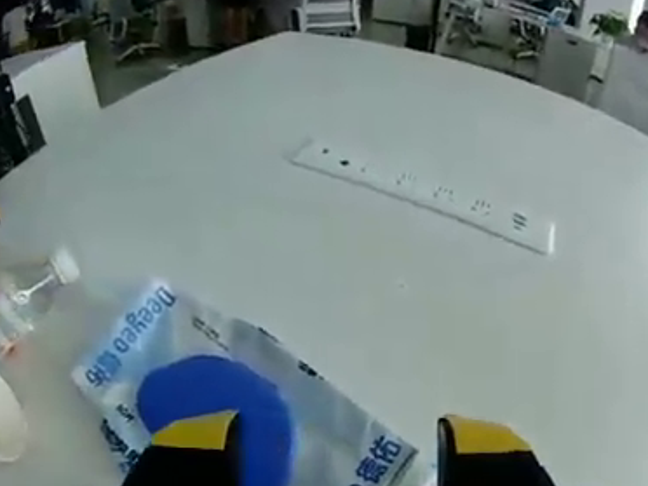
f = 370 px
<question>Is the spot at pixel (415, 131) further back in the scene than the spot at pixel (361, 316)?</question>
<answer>Yes.</answer>
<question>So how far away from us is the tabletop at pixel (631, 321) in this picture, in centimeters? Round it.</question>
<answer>24 cm.</answer>
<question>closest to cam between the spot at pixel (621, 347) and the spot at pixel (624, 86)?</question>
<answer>The spot at pixel (621, 347).</answer>
